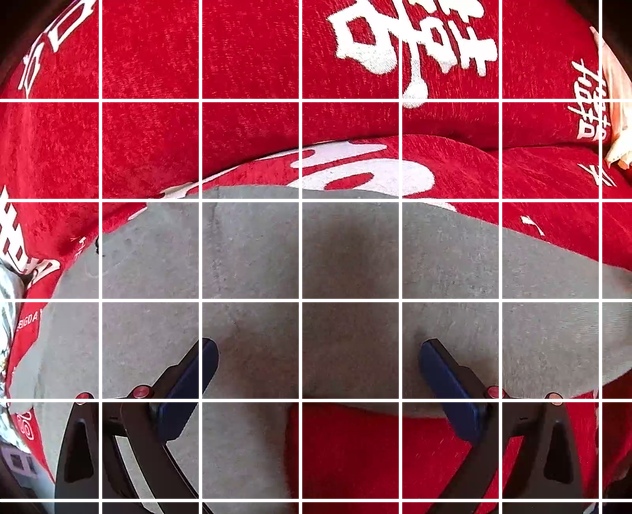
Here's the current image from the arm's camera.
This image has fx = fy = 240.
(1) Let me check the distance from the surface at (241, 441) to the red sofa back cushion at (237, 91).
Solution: 0.250 metres.
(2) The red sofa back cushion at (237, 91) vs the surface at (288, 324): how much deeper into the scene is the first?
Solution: 0.027 metres.
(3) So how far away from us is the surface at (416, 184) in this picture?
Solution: 0.189 metres.
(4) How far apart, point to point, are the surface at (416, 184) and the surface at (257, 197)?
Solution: 0.137 metres.
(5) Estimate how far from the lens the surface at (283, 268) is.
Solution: 0.152 metres.
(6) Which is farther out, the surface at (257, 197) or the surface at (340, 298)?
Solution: The surface at (257, 197).
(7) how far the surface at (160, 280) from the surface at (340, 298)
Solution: 0.146 metres.
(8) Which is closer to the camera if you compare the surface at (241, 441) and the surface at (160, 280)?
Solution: The surface at (241, 441).
